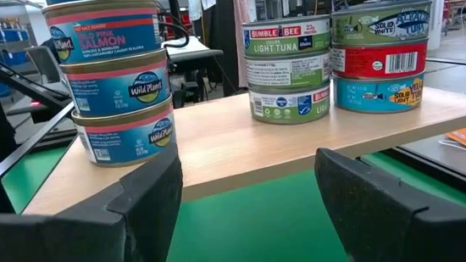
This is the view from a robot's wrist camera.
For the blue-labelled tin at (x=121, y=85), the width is 4.0cm.
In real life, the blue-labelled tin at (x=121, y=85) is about 7.4cm long.
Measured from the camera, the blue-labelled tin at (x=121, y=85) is 20.4cm away.
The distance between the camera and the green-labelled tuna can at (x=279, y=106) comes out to 26.0cm.
